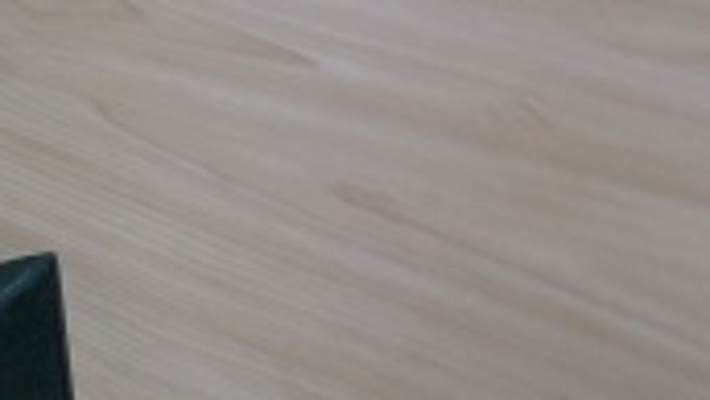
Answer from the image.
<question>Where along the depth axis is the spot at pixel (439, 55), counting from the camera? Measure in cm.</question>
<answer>32 centimetres</answer>
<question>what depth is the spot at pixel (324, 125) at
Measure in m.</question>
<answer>0.30 metres</answer>
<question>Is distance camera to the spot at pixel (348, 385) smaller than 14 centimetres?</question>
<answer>no</answer>
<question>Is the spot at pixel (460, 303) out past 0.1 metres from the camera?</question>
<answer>yes</answer>
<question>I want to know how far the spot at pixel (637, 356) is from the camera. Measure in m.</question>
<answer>0.23 metres</answer>
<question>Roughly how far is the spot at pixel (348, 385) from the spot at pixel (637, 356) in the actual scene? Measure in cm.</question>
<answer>8 centimetres</answer>
